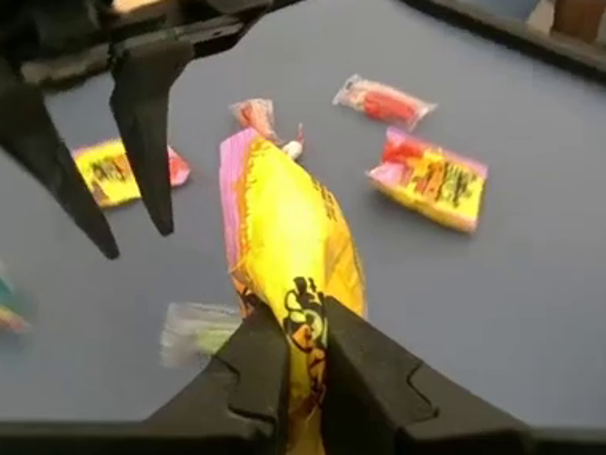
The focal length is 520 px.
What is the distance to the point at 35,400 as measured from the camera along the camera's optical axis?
0.809 feet

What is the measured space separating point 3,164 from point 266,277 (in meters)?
0.353

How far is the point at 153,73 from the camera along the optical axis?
20.5 centimetres

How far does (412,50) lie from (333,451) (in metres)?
0.468

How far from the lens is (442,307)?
296 mm

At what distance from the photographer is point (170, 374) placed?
0.851 feet

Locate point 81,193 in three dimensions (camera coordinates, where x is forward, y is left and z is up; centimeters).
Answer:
(19.7, 8.8, 1.4)

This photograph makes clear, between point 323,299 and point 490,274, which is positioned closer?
point 323,299

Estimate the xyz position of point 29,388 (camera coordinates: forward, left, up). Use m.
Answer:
(0.250, 0.139, -0.082)

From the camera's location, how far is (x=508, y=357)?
275 millimetres

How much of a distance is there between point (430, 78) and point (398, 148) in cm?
13.4

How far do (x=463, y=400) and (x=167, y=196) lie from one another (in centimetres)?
17.3

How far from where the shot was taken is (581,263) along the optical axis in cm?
32.2

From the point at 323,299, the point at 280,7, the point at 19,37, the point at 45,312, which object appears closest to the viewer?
the point at 323,299

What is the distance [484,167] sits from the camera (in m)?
0.373

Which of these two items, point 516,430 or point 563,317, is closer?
point 516,430

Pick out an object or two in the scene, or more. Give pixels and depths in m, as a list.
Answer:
- yellow packet (299, 318): 0.091 m

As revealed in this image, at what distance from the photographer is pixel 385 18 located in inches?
21.38
